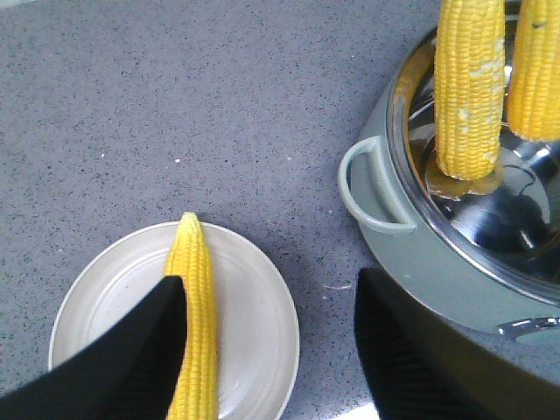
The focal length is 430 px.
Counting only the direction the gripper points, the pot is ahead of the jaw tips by 136 millimetres.
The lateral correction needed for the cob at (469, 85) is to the right.
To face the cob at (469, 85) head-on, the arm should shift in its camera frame up.
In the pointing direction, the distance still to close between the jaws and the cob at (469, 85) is 210 millimetres.
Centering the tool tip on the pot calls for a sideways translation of 128 millimetres right.
